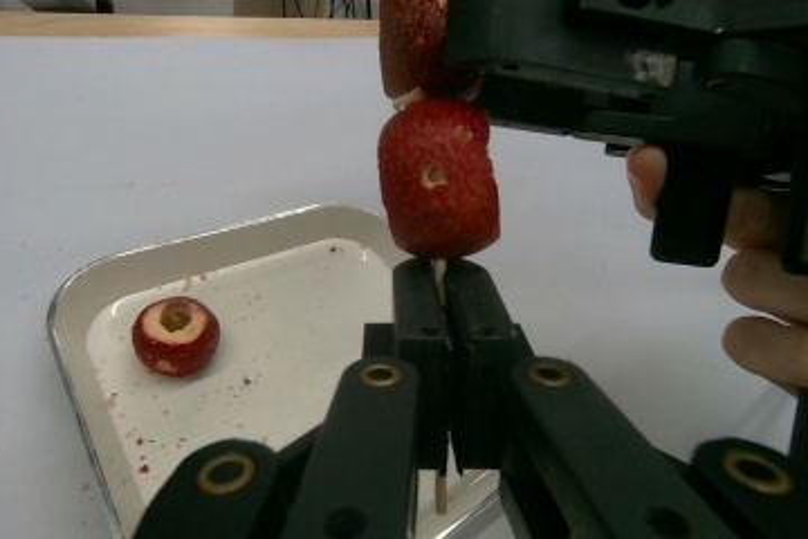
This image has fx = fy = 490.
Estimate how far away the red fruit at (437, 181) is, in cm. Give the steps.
Real span ≈ 2.7 cm
Opposite edges: (427, 99), (447, 257)
Span in the image = √((447 − 427)² + (257 − 99)²) = 159 px
Distance = focal length × real span / span in the image = 490 × 2.7 / 159 = 8.3 cm
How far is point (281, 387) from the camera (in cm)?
18.5
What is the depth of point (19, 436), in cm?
15.4
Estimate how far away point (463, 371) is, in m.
0.074
